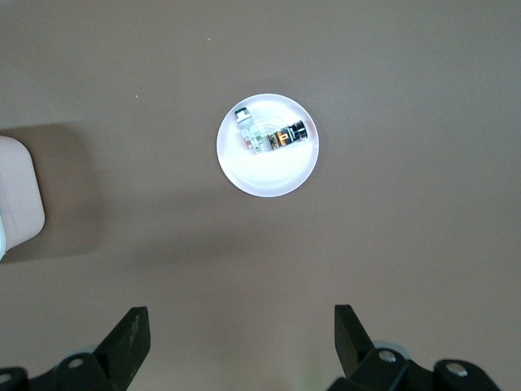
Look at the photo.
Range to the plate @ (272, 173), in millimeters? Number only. 591
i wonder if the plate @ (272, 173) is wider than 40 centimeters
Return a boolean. False
